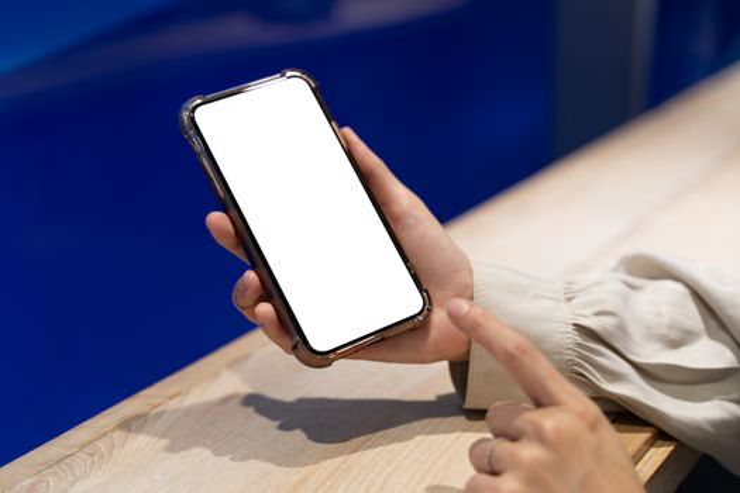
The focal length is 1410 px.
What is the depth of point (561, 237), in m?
0.94
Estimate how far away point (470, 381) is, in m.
0.71
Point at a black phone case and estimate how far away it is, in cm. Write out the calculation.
Position in the image: (254, 244)
Opposite edges: (209, 97), (361, 348)
Span in pixels = √((361 − 209)² + (348 − 97)²) = 293 px
Real span ≈ 14.3 cm
Distance = focal length × real span ÷ span in pixels = 1410 × 14.3 ÷ 293 = 68.8 cm
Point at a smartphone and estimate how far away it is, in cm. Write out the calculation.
Position in the image: (305, 216)
Opposite edges: (231, 89), (375, 340)
Span in pixels = √((375 − 231)² + (340 − 89)²) = 289 px
Real span ≈ 14.4 cm
Distance = focal length × real span ÷ span in pixels = 1410 × 14.4 ÷ 289 = 70.3 cm
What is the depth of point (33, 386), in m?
0.91
